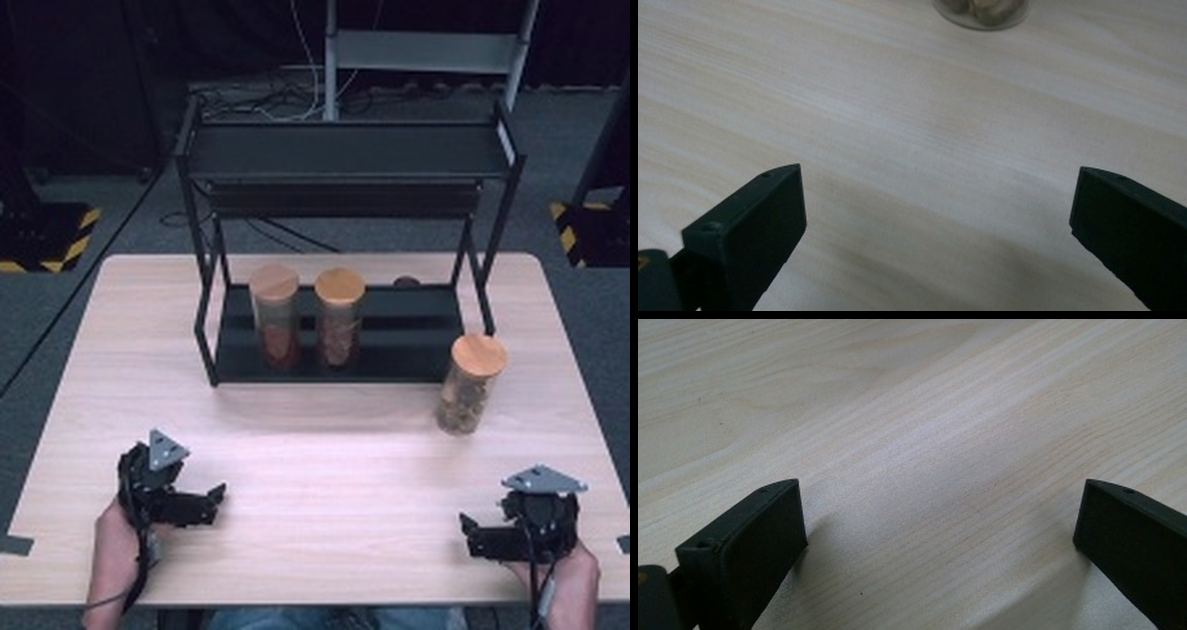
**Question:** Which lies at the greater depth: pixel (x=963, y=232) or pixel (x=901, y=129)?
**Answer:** pixel (x=901, y=129)

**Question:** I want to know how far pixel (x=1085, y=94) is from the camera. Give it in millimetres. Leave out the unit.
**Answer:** 151

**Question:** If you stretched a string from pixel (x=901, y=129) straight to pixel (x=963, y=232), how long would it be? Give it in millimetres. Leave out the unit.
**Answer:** 57

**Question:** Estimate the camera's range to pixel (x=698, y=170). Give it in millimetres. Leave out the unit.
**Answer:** 129

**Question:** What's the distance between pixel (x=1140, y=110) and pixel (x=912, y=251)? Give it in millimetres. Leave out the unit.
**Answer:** 139

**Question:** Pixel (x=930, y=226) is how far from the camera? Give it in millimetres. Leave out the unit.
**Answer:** 120

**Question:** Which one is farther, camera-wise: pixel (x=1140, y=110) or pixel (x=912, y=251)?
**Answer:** pixel (x=1140, y=110)

